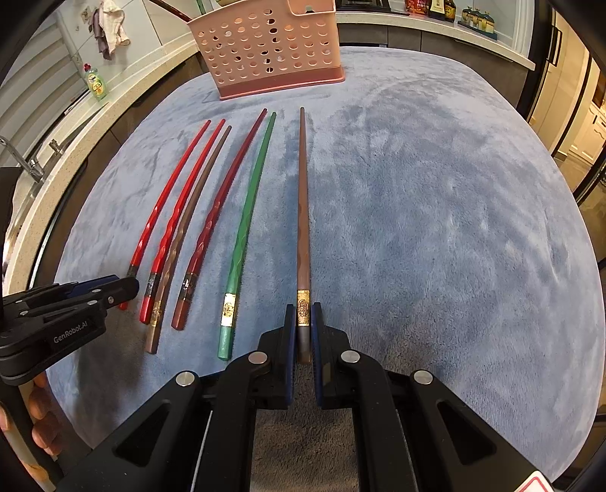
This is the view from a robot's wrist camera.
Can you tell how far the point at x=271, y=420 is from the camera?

10.2 centimeters from the camera.

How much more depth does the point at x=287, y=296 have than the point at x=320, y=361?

5.7 centimeters, approximately.

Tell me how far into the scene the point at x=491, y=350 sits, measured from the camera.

9.4 centimeters from the camera.

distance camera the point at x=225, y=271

14.9 centimeters, roughly.

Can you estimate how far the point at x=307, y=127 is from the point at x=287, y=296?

It's about 16.3 centimeters.

